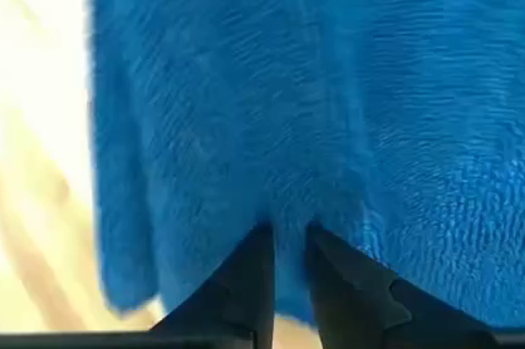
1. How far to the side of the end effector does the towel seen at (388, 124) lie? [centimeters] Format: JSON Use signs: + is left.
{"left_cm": -2.3}
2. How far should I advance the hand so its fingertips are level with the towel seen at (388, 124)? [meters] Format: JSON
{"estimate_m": 0.009}
